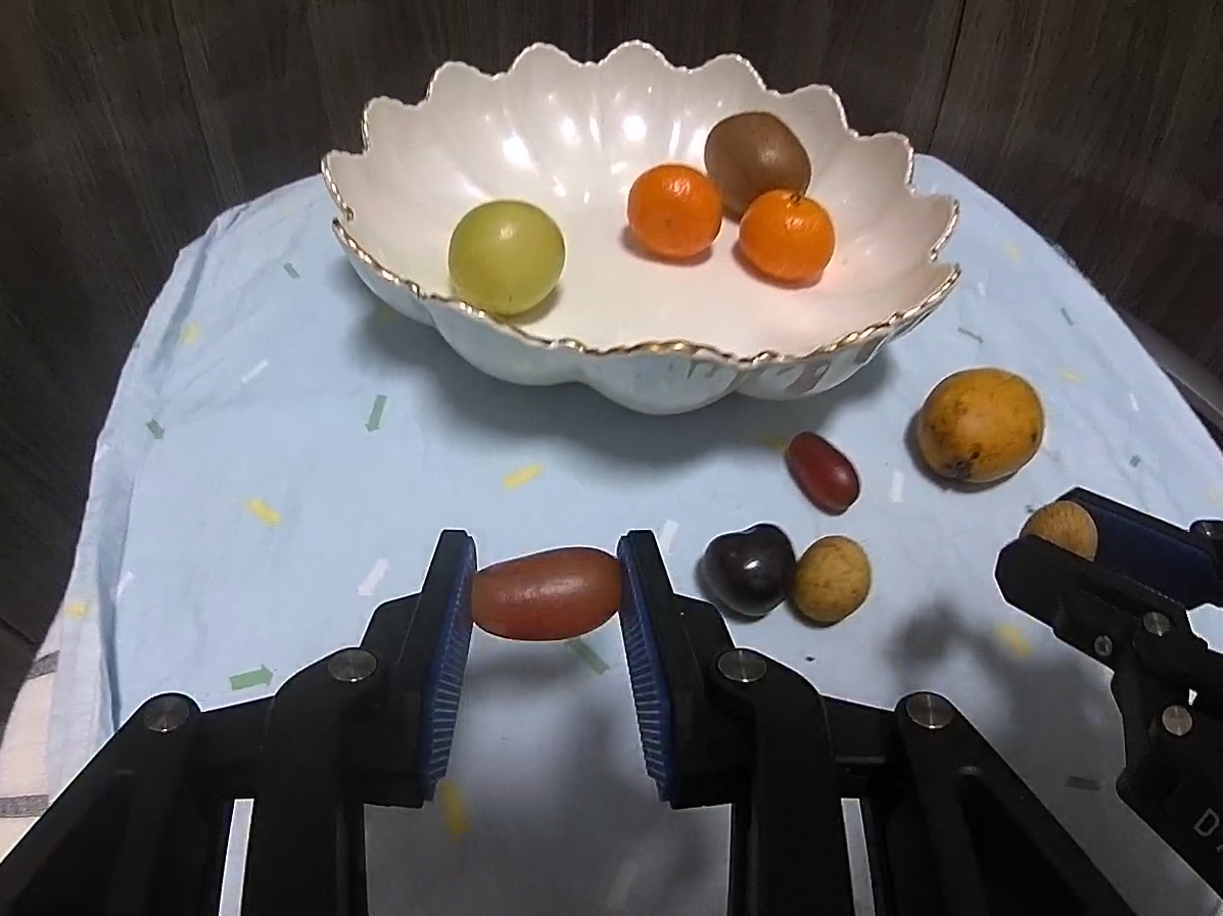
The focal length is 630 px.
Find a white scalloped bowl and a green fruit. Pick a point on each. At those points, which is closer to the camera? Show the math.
White scalloped bowl: at (561, 135), depth ≈ 35.4 cm
Green fruit: at (504, 245), depth ≈ 23.8 cm
Compare the depths: 23.8 < 35.4
Closer to the camera: green fruit
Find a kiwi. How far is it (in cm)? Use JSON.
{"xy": [754, 157], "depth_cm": 29.3}
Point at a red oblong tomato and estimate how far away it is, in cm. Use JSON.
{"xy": [566, 590], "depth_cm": 11.0}
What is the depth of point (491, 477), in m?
0.218
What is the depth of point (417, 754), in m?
0.067
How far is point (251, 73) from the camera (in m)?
0.388
